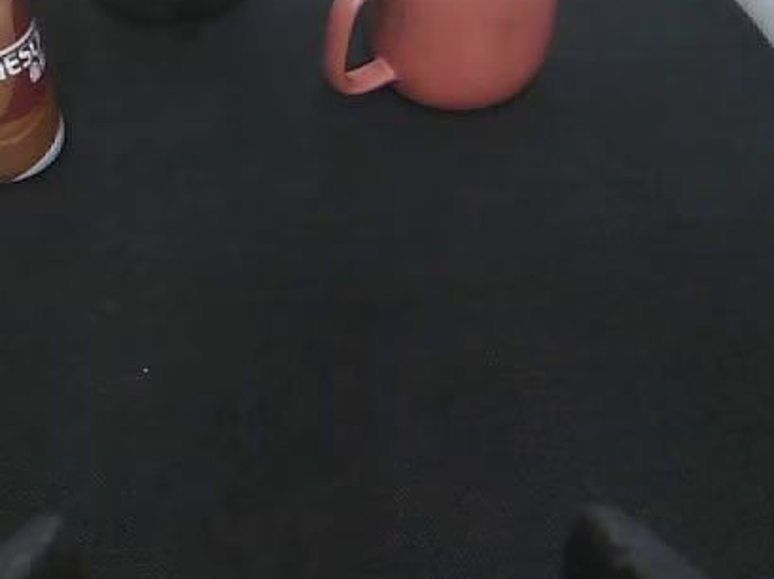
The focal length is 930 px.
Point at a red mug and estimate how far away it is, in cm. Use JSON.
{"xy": [460, 38], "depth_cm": 37.3}
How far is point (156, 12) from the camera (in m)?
0.44
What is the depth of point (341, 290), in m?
0.33
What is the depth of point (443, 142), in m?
0.38
